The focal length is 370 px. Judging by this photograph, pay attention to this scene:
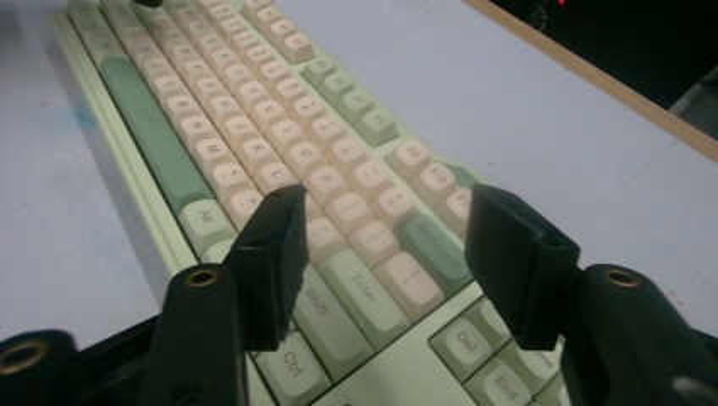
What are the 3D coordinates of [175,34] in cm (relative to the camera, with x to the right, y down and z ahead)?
(-11.5, -10.6, 23.1)

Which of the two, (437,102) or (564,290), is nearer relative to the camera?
(564,290)

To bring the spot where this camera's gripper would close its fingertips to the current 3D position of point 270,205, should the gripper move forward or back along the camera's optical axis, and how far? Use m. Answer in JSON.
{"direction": "back", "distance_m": 0.024}

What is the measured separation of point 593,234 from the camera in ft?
0.763

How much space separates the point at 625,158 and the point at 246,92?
0.293 metres

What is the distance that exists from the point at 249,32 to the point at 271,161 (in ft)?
0.364

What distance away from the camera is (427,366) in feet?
0.442

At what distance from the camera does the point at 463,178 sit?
191 millimetres

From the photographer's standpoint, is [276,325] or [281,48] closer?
[276,325]

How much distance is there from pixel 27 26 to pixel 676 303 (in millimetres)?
453

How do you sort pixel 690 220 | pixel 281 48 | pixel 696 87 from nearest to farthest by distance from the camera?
pixel 281 48, pixel 690 220, pixel 696 87

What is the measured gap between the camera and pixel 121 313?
149mm

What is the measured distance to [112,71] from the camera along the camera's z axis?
202mm

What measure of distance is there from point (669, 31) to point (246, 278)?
182.6 centimetres

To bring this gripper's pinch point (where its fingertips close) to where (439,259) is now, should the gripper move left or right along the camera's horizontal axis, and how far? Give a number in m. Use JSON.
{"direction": "right", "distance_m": 0.025}

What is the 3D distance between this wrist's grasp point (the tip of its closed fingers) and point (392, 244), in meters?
0.047

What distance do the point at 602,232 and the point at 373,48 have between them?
0.766 ft

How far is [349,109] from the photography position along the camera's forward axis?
20.6cm

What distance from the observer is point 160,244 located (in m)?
0.150

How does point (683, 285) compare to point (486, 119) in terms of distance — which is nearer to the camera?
point (683, 285)

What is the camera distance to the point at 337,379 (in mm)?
128

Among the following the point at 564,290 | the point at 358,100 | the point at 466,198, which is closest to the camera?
the point at 564,290

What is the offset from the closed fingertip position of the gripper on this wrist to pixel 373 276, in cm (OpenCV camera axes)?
(-0.3, 2.3, 3.6)

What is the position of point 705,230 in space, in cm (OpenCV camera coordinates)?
(24.3, 2.0, 25.6)

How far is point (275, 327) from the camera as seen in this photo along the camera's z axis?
2.95 inches

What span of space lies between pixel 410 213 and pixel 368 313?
52mm

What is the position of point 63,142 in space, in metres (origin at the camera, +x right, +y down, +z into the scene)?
(-0.160, -0.033, 0.198)
